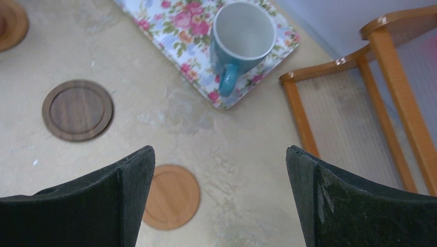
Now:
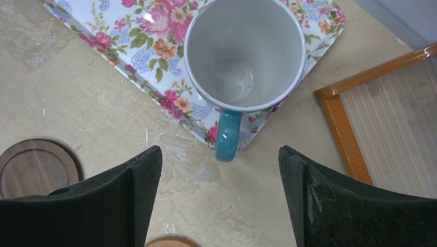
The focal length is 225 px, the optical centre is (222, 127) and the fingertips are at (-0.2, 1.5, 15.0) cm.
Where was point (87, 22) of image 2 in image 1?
[136, 12]
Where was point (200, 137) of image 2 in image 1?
[204, 94]
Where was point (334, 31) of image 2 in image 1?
[293, 45]
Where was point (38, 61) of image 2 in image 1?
[95, 30]
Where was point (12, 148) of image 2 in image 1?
[65, 83]
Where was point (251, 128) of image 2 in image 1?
[237, 95]
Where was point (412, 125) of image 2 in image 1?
[339, 112]
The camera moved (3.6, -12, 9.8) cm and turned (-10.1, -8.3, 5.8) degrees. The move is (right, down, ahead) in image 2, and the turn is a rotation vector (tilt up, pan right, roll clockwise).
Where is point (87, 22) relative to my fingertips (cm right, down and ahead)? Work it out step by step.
In image 1: (136, 12)
Lens distortion: small
Corrected for the turn = (136, 12) rotated by (10.1, 8.3, -5.8) degrees = (151, -27)
Parallax in x = 151 − 87 = 64 px
Pixels from centre = 151 − 222 = -71 px
Depth = (focal length × move right − pixels from centre × move ahead) / parallax = (225 × 3.6 − (-71) × 9.8) / 64 = (810 − (-695.8)) / 64 = 1505.8 / 64 = 23.5 cm
Right of the camera ≈ -14.3 cm
Down from the camera ≈ -11.2 cm
From the fingertips = (right, down, depth) − fingertips = (-14.3, -11.2, 23.5) − (-0.2, 1.5, 15.0) = (-14.1, -12.7, 8.5) cm
Would the fingertips close on that exact spot? no
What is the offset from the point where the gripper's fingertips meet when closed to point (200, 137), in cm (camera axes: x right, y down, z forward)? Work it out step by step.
In image 1: (204, 94)
Lens distortion: small
Corrected for the turn = (204, 94) rotated by (10.1, 8.3, -5.8) degrees = (231, 53)
Parallax in y = 53 − 137 = -84 px
Pixels from centre = 53 − 127 = -74 px
Depth = (focal length × move down − pixels from centre × move ahead) / parallax = (225 × (-12) − (-74) × 9.8) / (-84) = (-2700 − (-725.2)) / (-84) = -1974.8 / (-84) = 23.5 cm
Right of the camera = (x − centre x) × depth / focal length = (200 − 222) × 23.5 / 225 = -2.3 cm
Down from the camera = (y − centre y) × depth / focal length = (137 − 127) × 23.5 / 225 = 1.0 cm
From the fingertips = (right, down, depth) − fingertips = (-2.3, 1.0, 23.5) − (-0.2, 1.5, 15.0) = (-2.1, -0.5, 8.5) cm
Would the fingertips close on that exact spot? no
